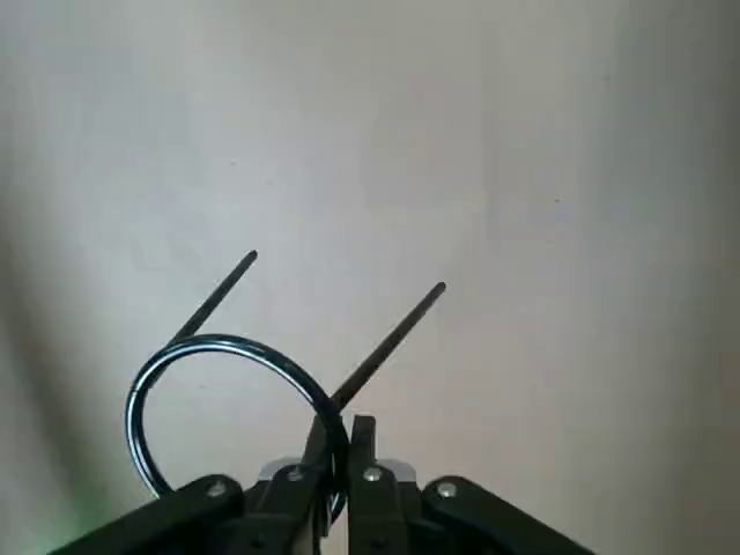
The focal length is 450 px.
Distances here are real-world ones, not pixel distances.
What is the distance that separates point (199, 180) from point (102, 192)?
9.1 cm

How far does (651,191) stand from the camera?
30.0cm

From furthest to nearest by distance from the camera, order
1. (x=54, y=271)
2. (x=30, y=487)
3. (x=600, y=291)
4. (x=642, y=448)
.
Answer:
1. (x=30, y=487)
2. (x=54, y=271)
3. (x=642, y=448)
4. (x=600, y=291)

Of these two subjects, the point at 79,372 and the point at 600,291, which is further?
the point at 79,372

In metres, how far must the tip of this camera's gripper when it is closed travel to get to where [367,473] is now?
0.048

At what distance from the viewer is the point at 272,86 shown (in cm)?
31.9

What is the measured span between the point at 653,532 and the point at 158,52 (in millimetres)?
562

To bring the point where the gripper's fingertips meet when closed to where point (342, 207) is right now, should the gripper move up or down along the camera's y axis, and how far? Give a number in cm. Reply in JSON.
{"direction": "up", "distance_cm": 10.9}

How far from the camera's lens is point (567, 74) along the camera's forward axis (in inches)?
11.26

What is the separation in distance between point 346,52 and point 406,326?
192 millimetres

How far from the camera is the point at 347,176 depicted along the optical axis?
13.06 inches

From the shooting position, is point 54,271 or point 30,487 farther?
point 30,487

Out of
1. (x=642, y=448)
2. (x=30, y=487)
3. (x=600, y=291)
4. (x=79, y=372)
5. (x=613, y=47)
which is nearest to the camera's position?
(x=613, y=47)

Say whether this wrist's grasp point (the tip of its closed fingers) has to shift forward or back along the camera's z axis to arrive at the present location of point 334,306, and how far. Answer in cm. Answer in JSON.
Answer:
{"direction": "forward", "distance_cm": 21.3}

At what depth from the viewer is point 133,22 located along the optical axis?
321 millimetres

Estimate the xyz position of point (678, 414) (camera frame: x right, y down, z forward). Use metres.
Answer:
(0.241, 0.106, 0.349)

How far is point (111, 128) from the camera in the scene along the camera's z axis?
0.351 m

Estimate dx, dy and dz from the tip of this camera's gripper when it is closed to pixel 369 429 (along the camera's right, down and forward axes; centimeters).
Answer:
(0.8, -0.9, -2.1)

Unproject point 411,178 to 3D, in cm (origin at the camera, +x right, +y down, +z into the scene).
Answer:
(2.9, -7.3, 32.4)

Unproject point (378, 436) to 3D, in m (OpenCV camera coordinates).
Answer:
(0.006, 0.142, 0.404)

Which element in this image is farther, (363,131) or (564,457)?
(564,457)

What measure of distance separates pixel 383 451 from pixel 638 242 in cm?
27.3

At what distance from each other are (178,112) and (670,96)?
1.115 ft

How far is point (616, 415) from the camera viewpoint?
0.358 metres

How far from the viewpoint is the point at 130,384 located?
0.434 meters

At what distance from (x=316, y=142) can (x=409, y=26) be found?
3.93 inches

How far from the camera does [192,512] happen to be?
94mm
